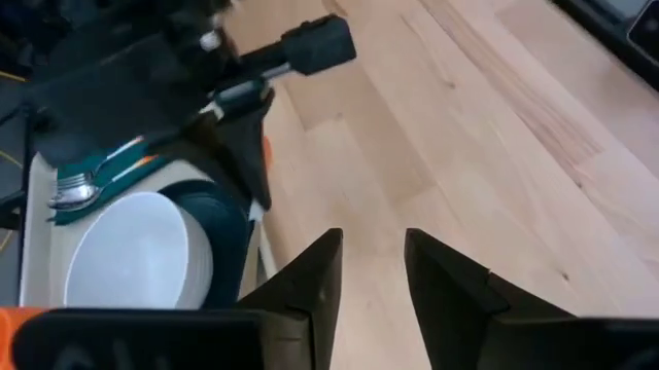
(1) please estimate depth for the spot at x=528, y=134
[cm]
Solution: It's roughly 29.2cm from the lens.
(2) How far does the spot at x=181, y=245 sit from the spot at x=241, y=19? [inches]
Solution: I get 13.2in.
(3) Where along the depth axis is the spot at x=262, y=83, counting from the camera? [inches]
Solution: I'd estimate 7.3in.
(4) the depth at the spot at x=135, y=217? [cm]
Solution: The depth is 33.9cm.
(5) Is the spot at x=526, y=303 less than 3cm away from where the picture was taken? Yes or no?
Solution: No
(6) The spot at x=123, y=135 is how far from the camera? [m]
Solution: Its depth is about 0.162m.
